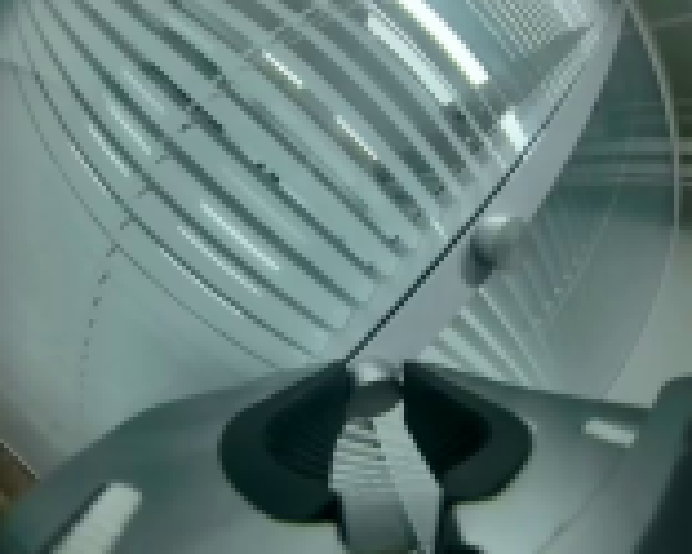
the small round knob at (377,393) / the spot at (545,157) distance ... 7 inches
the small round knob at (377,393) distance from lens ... 4 inches
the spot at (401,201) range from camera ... 5 inches
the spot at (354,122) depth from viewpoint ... 4 inches
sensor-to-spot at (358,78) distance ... 4 inches
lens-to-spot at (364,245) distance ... 5 inches
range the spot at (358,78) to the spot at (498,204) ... 4 inches
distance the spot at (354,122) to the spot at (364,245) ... 3 inches
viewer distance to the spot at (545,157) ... 3 inches
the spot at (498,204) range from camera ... 4 inches
